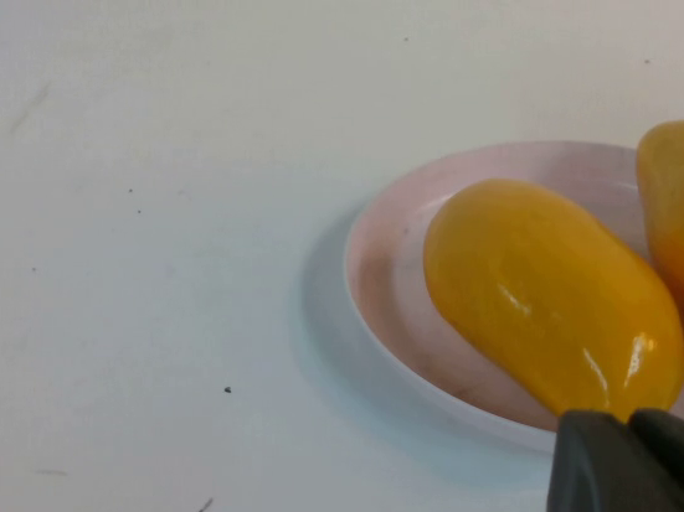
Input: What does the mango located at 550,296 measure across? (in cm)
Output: 5.9 cm
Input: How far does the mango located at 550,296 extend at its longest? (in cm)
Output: 10.8 cm
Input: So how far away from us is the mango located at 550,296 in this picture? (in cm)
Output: 24.1 cm
